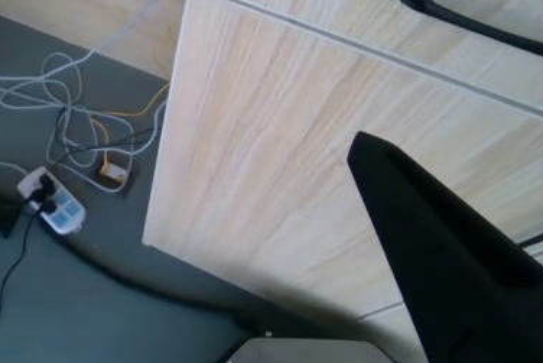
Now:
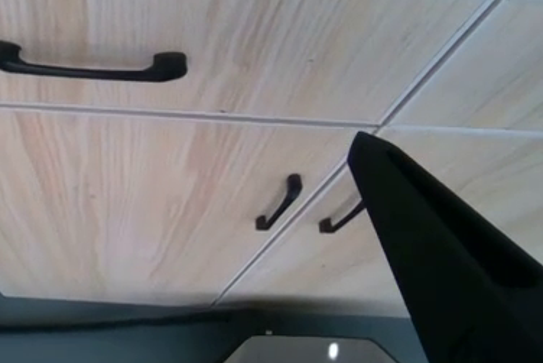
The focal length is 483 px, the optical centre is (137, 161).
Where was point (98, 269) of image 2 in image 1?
[263, 244]
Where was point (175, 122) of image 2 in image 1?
[507, 110]
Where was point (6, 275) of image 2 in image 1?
[169, 220]
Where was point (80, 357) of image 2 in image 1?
[189, 324]
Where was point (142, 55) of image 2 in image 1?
out of view
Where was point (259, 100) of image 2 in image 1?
out of view
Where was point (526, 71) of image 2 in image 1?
out of view
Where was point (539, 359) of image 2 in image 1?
on the gripper
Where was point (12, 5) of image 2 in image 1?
out of view
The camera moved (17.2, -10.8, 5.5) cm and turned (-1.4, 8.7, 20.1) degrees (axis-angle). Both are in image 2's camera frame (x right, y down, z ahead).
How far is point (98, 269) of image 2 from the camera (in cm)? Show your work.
Match in image 1: (263, 244)
Lens distortion: small
Without the rotation = (263, 244) rotated by (1.4, -8.7, -20.1) degrees = (206, 196)
Parallax in x = 206 - 98 = 108 px
Pixels from centre = 206 - 137 = 69 px
Depth = (focal length * move right - pixels from centre * move ahead) / parallax = (483 * 17.2 - 69 * 5.5) / 108 = (8307.6 - 379.5) / 108 = 7928.1 / 108 = 73.4 cm
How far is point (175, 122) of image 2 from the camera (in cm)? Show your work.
Match in image 1: (507, 110)
Lens distortion: small
Without the rotation = (507, 110) rotated by (1.4, -8.7, -20.1) degrees = (368, 2)
Parallax in x = 368 - 175 = 193 px
Pixels from centre = 368 - 137 = 231 px
Depth = (focal length * move right - pixels from centre * move ahead) / parallax = (483 * 17.2 - 231 * 5.5) / 193 = (8307.6 - 1270.5) / 193 = 7037.1 / 193 = 36.5 cm
